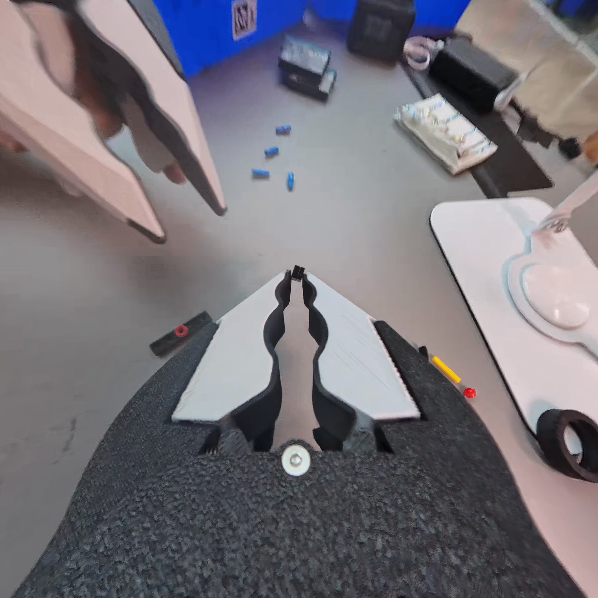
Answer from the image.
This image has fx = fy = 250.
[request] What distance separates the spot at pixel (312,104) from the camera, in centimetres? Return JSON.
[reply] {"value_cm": 28.7}
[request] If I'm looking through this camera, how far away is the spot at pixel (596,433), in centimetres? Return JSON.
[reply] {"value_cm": 17.3}
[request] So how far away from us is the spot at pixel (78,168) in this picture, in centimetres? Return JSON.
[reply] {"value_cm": 9.6}
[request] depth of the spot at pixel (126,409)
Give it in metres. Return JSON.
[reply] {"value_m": 0.065}
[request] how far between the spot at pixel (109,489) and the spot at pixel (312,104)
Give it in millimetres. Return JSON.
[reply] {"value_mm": 357}
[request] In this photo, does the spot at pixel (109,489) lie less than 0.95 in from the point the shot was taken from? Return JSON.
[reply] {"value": false}
